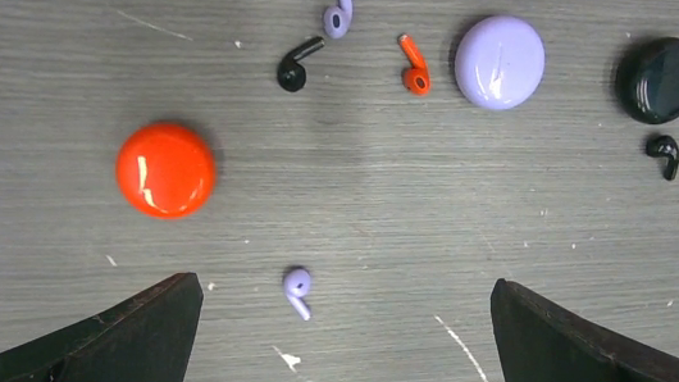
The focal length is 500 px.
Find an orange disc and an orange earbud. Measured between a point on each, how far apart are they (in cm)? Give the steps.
Orange disc: at (167, 174), depth ~ 25.0 cm
Orange earbud: at (415, 78), depth ~ 26.8 cm
Gap in the image plane ~ 13.7 cm
Depth gap = 26.8 - 25.0 = 1.8 cm
Straight-line distance = sqrt(gap in the image plane**2 + depth gap**2) = sqrt(13.7**2 + 1.8**2) = 13.8 cm
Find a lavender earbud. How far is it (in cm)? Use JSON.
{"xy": [297, 278], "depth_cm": 29.0}
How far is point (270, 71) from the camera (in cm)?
26.4
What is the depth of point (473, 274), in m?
0.32
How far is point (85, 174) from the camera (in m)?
0.26
